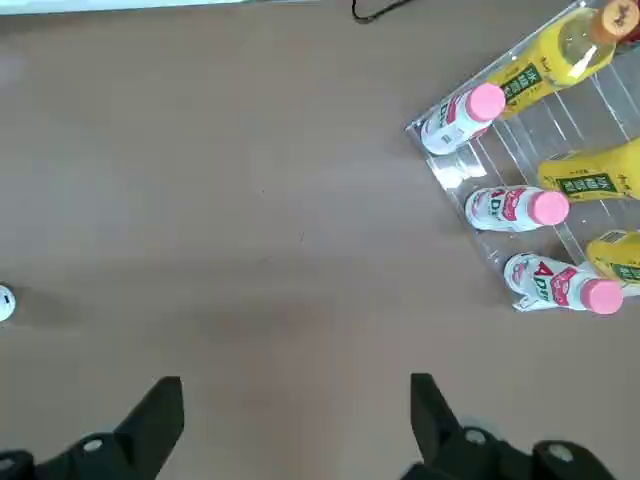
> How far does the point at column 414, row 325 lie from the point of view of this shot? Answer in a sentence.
The distance between the lens and the point at column 414, row 325 is 64.3cm.
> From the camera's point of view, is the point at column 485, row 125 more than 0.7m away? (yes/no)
No
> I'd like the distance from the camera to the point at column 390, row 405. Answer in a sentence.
The point at column 390, row 405 appears at a camera distance of 65.7cm.
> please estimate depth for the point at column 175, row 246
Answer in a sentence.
From where the picture was taken, the point at column 175, row 246 is about 64.5cm away.
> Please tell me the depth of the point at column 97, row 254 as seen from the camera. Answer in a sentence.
The point at column 97, row 254 has a depth from the camera of 65.1cm.
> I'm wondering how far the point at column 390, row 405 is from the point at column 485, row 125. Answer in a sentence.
The real-world distance between the point at column 485, row 125 and the point at column 390, row 405 is approximately 47.1cm.
